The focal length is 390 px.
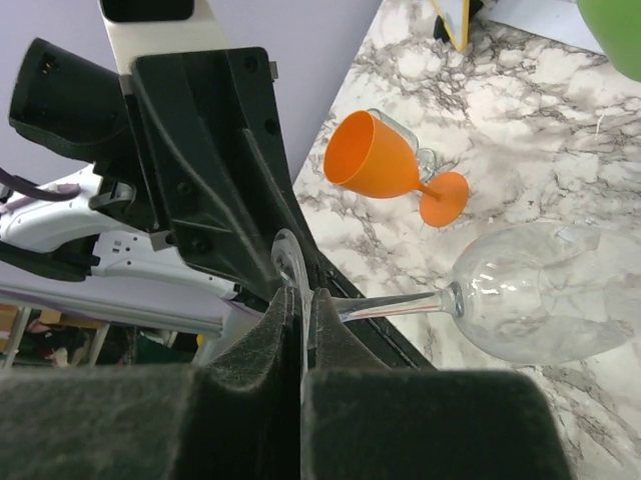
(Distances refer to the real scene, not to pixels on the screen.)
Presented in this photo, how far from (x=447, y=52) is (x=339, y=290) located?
15.63 inches

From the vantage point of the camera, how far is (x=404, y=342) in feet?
1.634

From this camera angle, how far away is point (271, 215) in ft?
0.589

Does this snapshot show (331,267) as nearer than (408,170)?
No

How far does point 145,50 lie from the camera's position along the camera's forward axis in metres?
0.180

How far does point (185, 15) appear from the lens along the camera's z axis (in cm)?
18.9

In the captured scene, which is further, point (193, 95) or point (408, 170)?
point (408, 170)

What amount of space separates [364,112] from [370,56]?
0.409 metres

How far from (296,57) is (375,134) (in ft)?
1.654

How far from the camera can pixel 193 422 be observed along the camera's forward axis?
0.035m

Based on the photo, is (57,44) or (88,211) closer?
(88,211)

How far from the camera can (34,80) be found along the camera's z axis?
217 millimetres

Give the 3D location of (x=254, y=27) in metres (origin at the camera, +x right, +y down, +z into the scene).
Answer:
(-0.131, -0.412, 0.743)

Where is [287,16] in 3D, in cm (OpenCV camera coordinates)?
(-7.0, -44.3, 76.1)

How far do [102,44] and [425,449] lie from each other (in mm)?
811

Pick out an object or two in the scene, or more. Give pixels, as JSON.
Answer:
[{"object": "bowl", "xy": [541, 290]}]

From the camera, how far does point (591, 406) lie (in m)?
0.322

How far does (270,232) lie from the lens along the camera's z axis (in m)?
0.183
